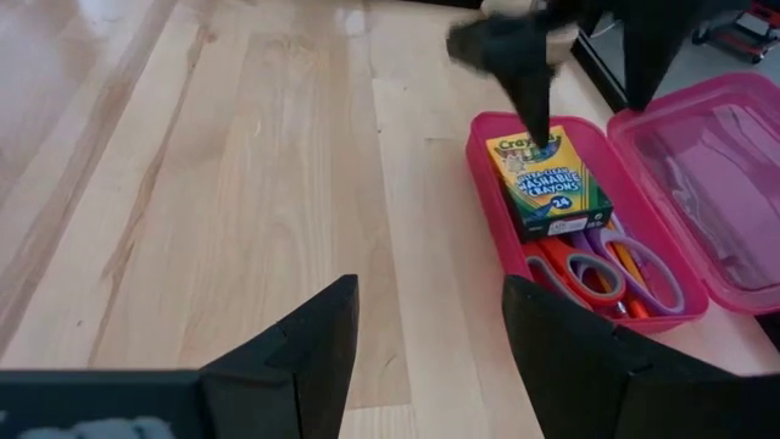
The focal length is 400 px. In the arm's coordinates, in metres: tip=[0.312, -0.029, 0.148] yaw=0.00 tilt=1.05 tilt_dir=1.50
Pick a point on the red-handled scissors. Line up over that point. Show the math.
Red-handled scissors: at (553, 256)
Spot straight below the gripper: (372, 425)
Offset right in the picture ~ 0.137 m
Offset up in the picture ~ 0.122 m
Picture right, in the arm's axes = (cos(yaw), sin(yaw)) = (cos(0.00), sin(0.00)) = (1.000, 0.000)
Picture up, in the arm's axes = (-sin(yaw), cos(yaw)) = (0.000, 1.000)
Move = offset right * picture right + offset up * picture up = 0.137 * (1.000, 0.000) + 0.122 * (0.000, 1.000) = (0.137, 0.122) m
Goal = tip + move = (0.312, -0.029) + (0.137, 0.122) = (0.449, 0.093) m
Distance to move = sqrt(0.137**2 + 0.122**2) = 0.183 m
Already lined up (within 0.02 m)? 0.183 >= 0.02, so no
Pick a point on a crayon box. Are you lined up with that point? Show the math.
Crayon box: at (556, 196)
Spot straight below the gripper: (372, 425)
Offset right in the picture ~ 0.137 m
Offset up in the picture ~ 0.161 m
Picture right, in the arm's axes = (cos(yaw), sin(yaw)) = (cos(0.00), sin(0.00)) = (1.000, 0.000)
Picture up, in the arm's axes = (-sin(yaw), cos(yaw)) = (0.000, 1.000)
Move = offset right * picture right + offset up * picture up = 0.137 * (1.000, 0.000) + 0.161 * (0.000, 1.000) = (0.137, 0.161) m
Goal = tip + move = (0.312, -0.029) + (0.137, 0.161) = (0.449, 0.132) m
Distance to move = sqrt(0.137**2 + 0.161**2) = 0.211 m
Lined up (within 0.02 m)? 0.211 >= 0.02, so no
